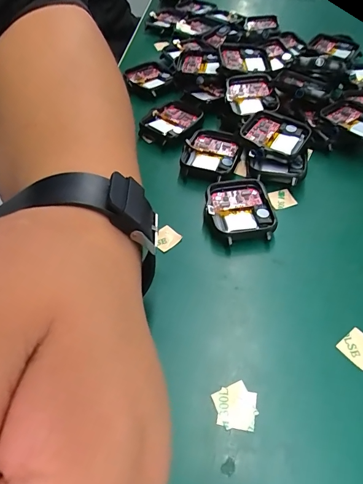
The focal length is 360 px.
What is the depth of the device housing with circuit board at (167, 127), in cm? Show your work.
Endpoints: (139, 136), (202, 111)
Physical size: about 5.2 cm
Apparent size = sqrt((202 - 139)^2 + (136 - 111)^2) = 68 px
Depth = focal length * physical size / apparent size = 360 * 5.2 / 68 = 27.5 cm
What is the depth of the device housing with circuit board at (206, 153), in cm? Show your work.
Endpoints: (181, 153), (240, 153)
Physical size: about 4.1 cm
Apparent size = 240 - 181 = 59 px
Depth = focal length * physical size / apparent size = 360 * 4.1 / 59 = 25.0 cm
